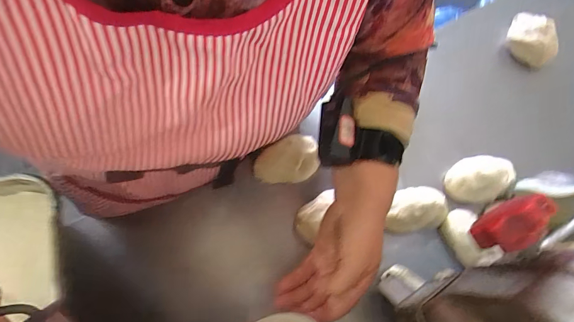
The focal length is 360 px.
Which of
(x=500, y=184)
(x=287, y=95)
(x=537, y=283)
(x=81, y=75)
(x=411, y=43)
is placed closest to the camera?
(x=537, y=283)

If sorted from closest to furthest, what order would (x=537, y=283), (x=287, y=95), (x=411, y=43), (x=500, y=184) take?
(x=537, y=283) → (x=287, y=95) → (x=411, y=43) → (x=500, y=184)

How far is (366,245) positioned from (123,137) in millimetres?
240

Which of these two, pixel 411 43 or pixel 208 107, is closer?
pixel 208 107

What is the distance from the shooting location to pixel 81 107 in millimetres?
288

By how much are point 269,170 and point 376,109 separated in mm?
190

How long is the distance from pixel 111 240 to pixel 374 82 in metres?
0.472

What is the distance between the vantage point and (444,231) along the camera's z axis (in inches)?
19.75

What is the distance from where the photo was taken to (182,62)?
0.291 m

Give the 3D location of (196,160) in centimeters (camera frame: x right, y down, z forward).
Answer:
(-8.8, 0.0, 34.3)

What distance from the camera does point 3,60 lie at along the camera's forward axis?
0.237 m

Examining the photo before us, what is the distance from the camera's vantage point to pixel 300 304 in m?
0.360

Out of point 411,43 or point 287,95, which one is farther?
point 411,43

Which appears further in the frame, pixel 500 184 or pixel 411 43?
pixel 500 184

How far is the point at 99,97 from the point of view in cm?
28.6

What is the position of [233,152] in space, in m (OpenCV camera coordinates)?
(-0.052, -0.008, 0.346)

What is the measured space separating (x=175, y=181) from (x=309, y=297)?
0.193 metres

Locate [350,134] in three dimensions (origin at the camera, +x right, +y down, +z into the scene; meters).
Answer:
(0.063, -0.026, 0.349)

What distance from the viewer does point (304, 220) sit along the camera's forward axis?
481 millimetres

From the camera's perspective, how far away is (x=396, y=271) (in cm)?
44.5

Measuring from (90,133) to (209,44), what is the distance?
0.432ft

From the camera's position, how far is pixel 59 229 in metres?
0.331

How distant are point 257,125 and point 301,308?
0.616ft
